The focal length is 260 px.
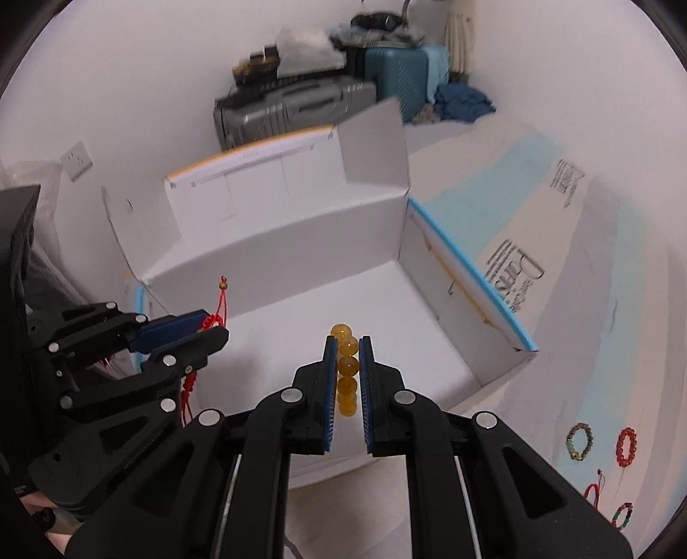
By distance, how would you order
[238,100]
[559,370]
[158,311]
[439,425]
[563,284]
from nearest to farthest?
[439,425]
[158,311]
[559,370]
[563,284]
[238,100]

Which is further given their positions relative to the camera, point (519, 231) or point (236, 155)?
point (519, 231)

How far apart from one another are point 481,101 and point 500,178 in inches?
18.08

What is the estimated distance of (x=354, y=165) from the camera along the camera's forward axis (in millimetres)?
441

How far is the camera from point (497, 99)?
2.531 ft

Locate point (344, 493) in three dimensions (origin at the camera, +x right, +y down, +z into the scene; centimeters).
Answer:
(-0.6, 22.6, 21.4)

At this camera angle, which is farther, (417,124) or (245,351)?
(417,124)

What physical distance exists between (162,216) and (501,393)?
566 millimetres

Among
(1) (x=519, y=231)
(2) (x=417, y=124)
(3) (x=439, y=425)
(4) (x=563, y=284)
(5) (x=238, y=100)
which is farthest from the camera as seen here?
(2) (x=417, y=124)

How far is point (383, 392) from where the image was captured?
0.281ft

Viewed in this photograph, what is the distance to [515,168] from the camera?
1.978 ft

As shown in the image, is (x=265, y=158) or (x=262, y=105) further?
(x=262, y=105)

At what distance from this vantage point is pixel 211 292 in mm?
292

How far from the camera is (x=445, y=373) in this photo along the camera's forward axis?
292 mm

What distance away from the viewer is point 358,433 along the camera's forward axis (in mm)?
254

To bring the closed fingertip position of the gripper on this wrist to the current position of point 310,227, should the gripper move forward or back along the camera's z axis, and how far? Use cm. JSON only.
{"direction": "forward", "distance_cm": 15.9}

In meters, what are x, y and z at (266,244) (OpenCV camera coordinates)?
(-0.092, -0.040, 0.280)

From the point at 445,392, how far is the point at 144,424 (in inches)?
11.59

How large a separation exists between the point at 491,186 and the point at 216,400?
2.248ft

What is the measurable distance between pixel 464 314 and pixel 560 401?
0.722ft

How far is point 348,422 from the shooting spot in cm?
26.1

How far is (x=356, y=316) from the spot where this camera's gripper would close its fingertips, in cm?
21.4

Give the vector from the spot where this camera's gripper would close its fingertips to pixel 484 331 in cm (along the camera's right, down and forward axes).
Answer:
(13.8, 1.6, 11.7)

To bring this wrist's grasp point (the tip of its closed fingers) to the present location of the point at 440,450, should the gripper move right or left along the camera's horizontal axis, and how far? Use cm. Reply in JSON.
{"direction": "right", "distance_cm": 2.2}

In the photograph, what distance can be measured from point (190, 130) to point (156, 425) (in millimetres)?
854

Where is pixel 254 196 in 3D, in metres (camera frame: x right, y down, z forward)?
(-0.177, -0.156, 0.451)

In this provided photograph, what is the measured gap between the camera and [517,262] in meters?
0.412
